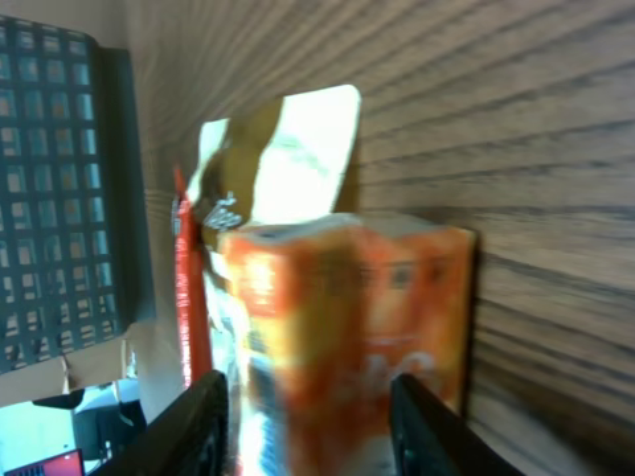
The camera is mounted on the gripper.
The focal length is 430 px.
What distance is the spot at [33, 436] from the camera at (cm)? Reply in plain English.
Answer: The camera is separated from the spot at [33, 436] by 267.4cm.
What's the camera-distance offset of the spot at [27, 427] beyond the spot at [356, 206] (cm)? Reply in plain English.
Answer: The front-to-back separation from the spot at [356, 206] back to the spot at [27, 427] is 252.6cm.
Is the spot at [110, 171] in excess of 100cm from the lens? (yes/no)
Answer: No
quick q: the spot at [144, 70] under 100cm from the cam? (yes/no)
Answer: Yes
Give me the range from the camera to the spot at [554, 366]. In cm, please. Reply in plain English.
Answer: The spot at [554, 366] lies at roughly 8.4cm from the camera.
